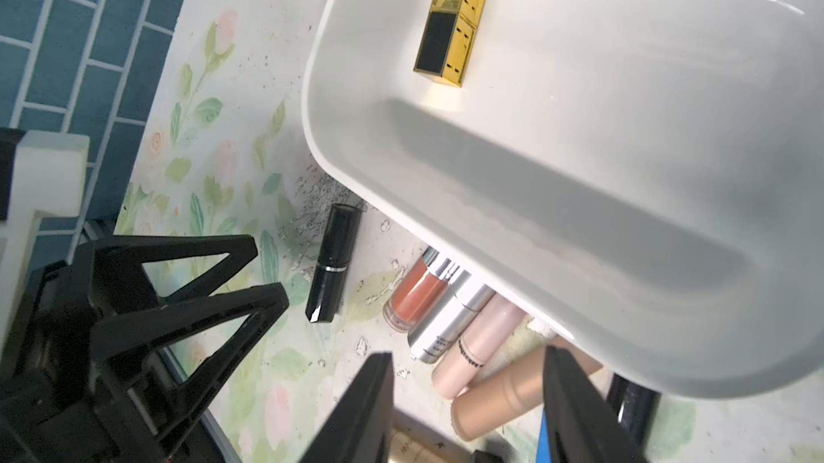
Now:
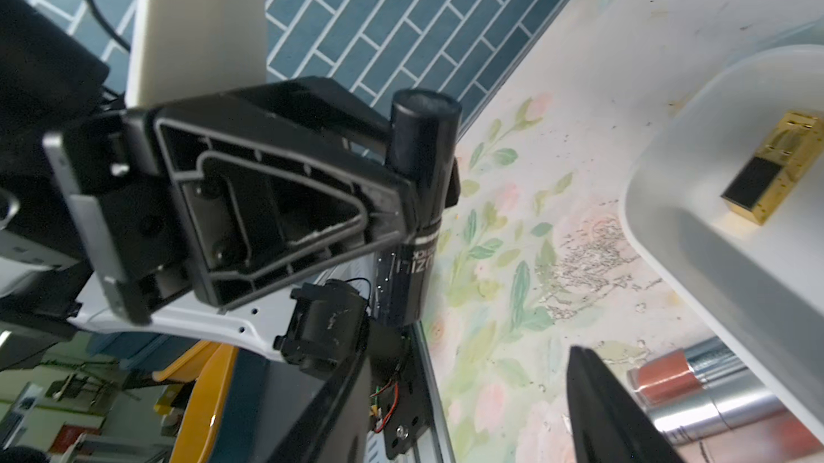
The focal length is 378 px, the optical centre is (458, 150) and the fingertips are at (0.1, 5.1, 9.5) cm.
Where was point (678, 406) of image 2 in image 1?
[433, 315]
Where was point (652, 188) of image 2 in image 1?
[346, 88]
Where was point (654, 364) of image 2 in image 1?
[406, 281]
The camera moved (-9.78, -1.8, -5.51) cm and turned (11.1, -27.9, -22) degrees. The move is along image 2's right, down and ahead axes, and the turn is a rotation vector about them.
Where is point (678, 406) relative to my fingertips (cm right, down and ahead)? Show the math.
Match in image 1: (433, 315)
Lens distortion: small
Without the rotation = (433, 315) rotated by (-11.1, 27.9, 22) degrees = (540, 434)
Disparity in x = 540 - 678 = -138 px
Pixels from centre = 540 - 458 = 82 px
Depth = (focal length * move right - pixels from centre * move ahead) / disparity = (378 * (-9.78) - 82 * (-5.51)) / (-138) = (-3696.84 - (-451.82)) / (-138) = -3245.02 / (-138) = 23.5 cm
Right of the camera ~ 13.7 cm
Down from the camera ~ 14.8 cm
Offset = (right, down, depth) - fingertips = (13.7, 14.8, 23.5) - (0.1, 5.1, 9.5) = (13.6, 9.7, 14.0) cm
Between the fingers? no
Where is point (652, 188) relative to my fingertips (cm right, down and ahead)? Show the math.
Match in image 1: (346, 88)
Lens distortion: small
Without the rotation = (346, 88) rotated by (-11.1, 27.9, 22) degrees = (547, 161)
Disparity in x = 547 - 652 = -105 px
Pixels from centre = 547 - 458 = 89 px
Depth = (focal length * move right - pixels from centre * move ahead) / disparity = (378 * (-9.78) - 89 * (-5.51)) / (-105) = (-3696.84 - (-490.39)) / (-105) = -3206.45 / (-105) = 30.5 cm
Right of the camera ~ 15.6 cm
Down from the camera ~ 2.8 cm
Offset = (right, down, depth) - fingertips = (15.6, 2.8, 30.5) - (0.1, 5.1, 9.5) = (15.5, -2.3, 21.0) cm
Between the fingers? no
